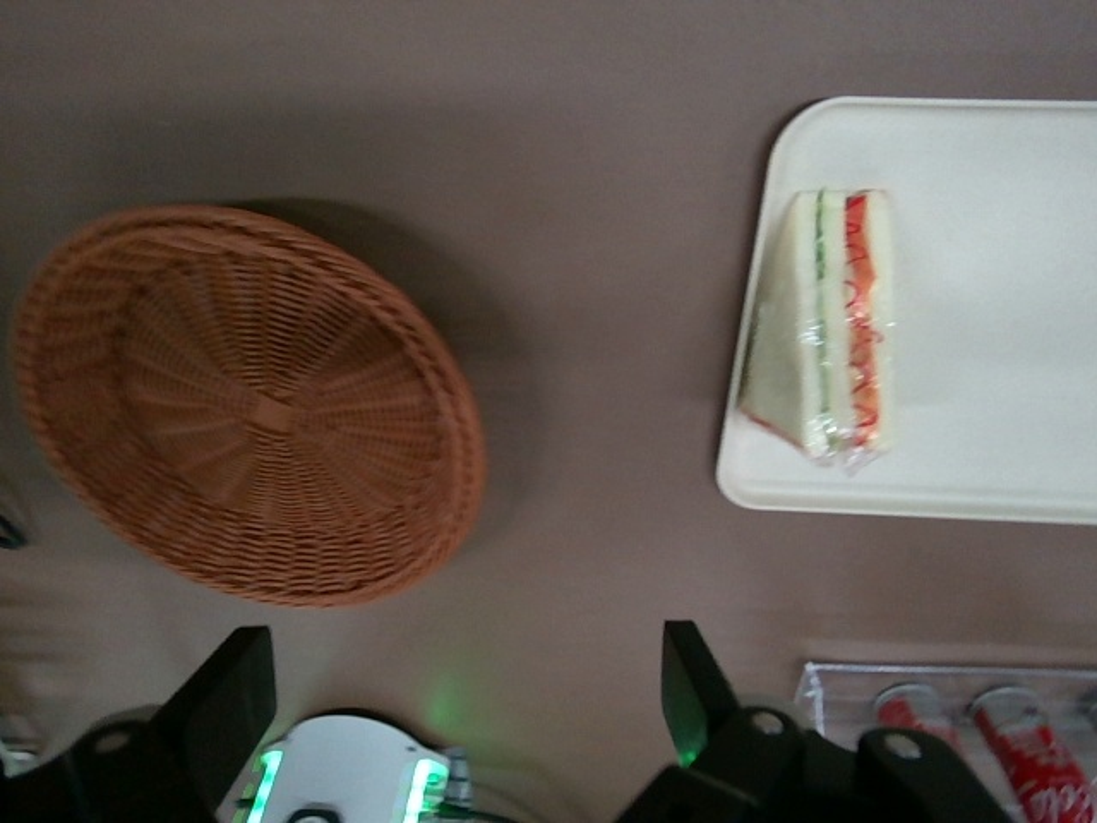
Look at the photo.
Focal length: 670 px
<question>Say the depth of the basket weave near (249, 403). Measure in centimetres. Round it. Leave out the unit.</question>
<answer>44</answer>
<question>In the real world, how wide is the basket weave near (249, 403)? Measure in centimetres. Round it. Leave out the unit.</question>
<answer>28</answer>
